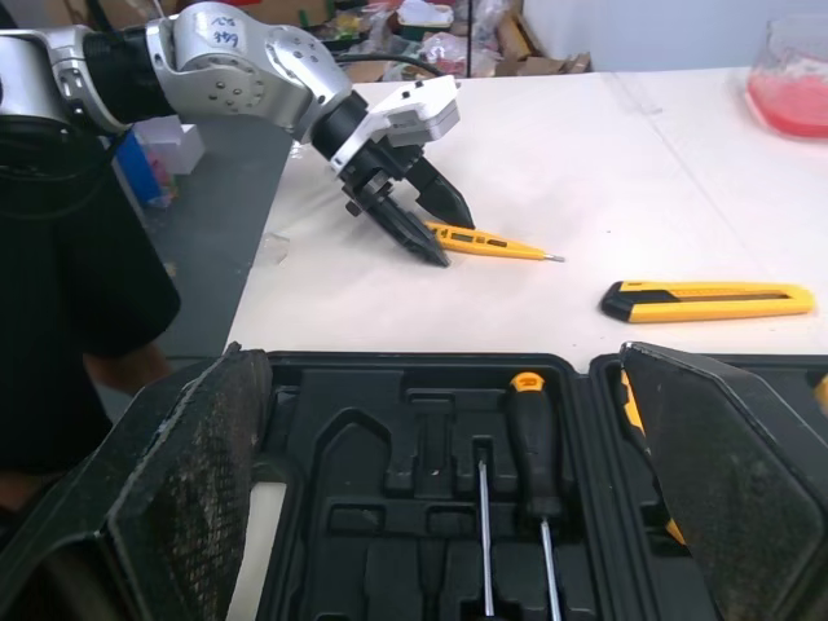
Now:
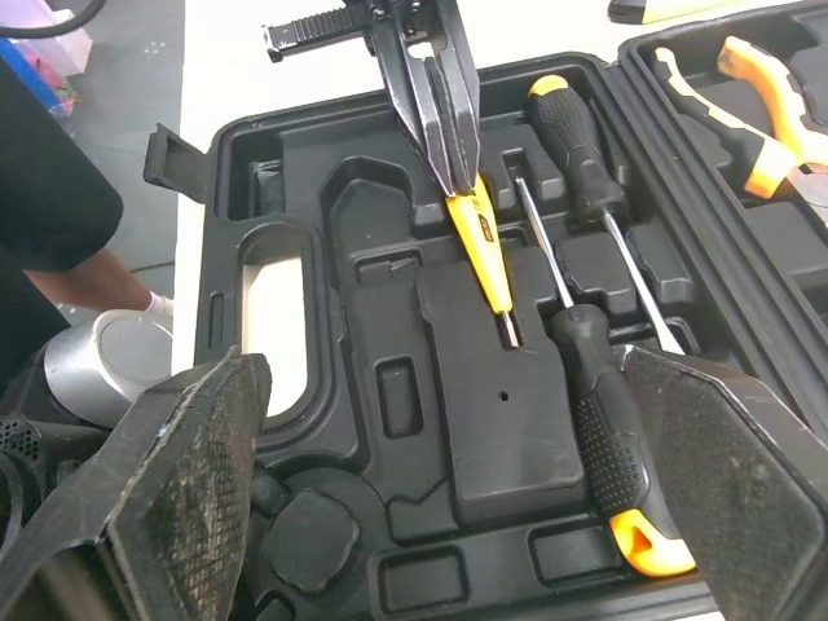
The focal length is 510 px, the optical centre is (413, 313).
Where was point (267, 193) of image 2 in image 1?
[280, 414]
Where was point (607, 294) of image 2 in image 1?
[523, 608]
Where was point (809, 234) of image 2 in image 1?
[706, 598]
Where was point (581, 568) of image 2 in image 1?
out of view
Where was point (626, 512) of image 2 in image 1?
out of view
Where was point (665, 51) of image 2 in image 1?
[626, 376]
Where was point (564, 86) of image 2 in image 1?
[538, 388]
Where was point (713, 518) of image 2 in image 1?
on the gripper
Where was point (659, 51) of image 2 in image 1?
[623, 373]
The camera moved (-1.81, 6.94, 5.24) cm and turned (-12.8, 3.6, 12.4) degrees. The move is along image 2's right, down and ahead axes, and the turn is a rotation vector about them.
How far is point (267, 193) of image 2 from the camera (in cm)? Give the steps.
Same point in image 1: (280, 414)
Lens distortion: small
Without the rotation = (280, 414) rotated by (12.8, -3.6, -12.4) degrees = (262, 330)
Shift in y = 330 − 193 = 137 px
Pixels from centre = 330 − 313 = 17 px
Depth = (focal length × move down − pixels from centre × move ahead) / shift = (510 × 6.94 − 17 × 5.24) / 137 = (3539.4 − 89.08) / 137 = 3450.32 / 137 = 25.2 cm
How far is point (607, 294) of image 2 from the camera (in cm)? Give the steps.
Same point in image 1: (523, 608)
Lens distortion: small
Without the rotation = (523, 608) rotated by (12.8, -3.6, -12.4) degrees = (525, 446)
Shift in y = 446 − 294 = 152 px
Pixels from centre = 446 − 313 = 133 px
Depth = (focal length × move down − pixels from centre × move ahead) / shift = (510 × 6.94 − 133 × 5.24) / 152 = (3539.4 − 696.92) / 152 = 2842.48 / 152 = 18.7 cm
